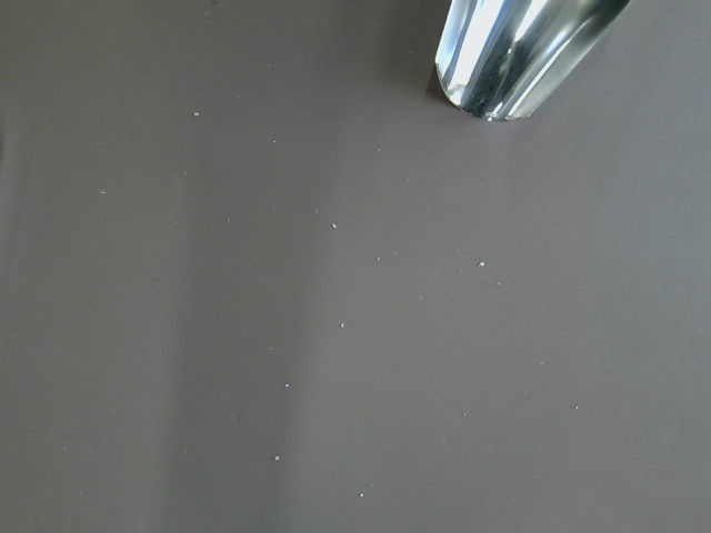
Operator: Estimate depth: point <493, 374>. Tell me briefly.
Robot: Around 35.2 centimeters.
Operator: Need depth of point <563, 456> from the camera. Answer in a sentence.
Robot: That's 35.6 centimeters.
Operator: From where this photo was taken, how far away is point <314, 227>? Answer in a sentence.
Robot: The depth is 34.6 centimeters.
Operator: Estimate depth: point <477, 217>. Tell me briefly.
Robot: Maybe 33.8 centimeters.
